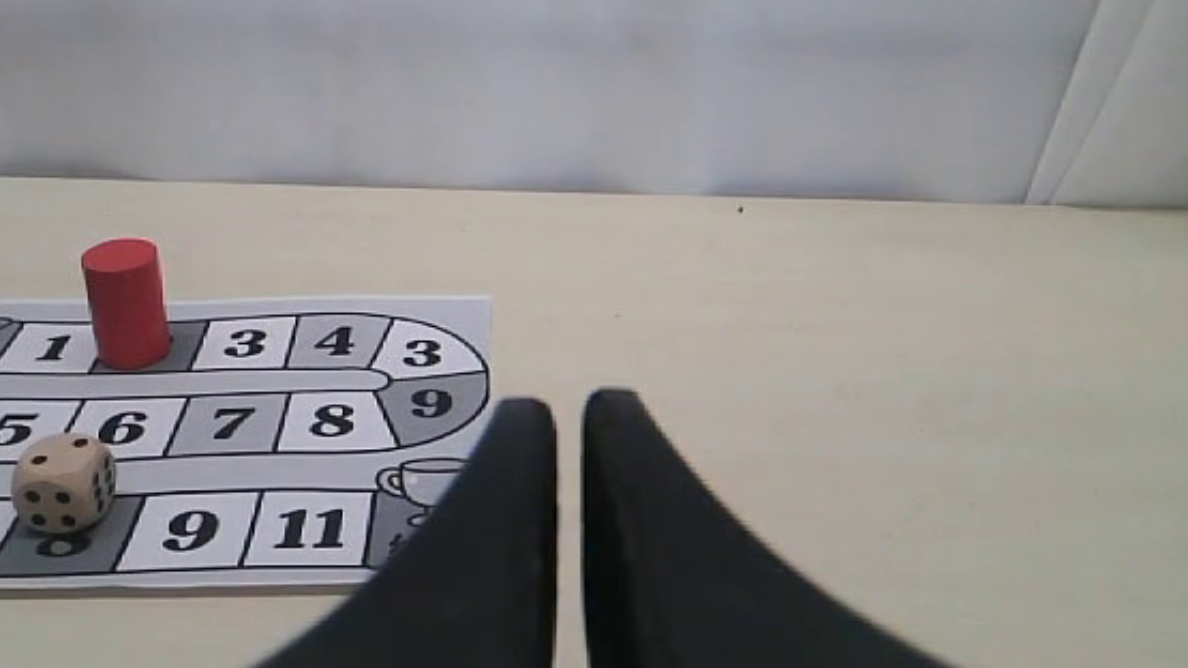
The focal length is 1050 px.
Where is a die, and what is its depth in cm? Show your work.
Pixel: (65, 472)
Opposite edges: (63, 433), (63, 532)
Size in the image = 532 - 433 = 99 px
True size ≈ 3.7 cm
Distance = focal length × true size / size in the image = 1050 × 3.7 / 99 = 39.2 cm
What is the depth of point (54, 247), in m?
0.62
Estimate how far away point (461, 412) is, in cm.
48.8
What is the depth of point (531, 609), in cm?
7.5
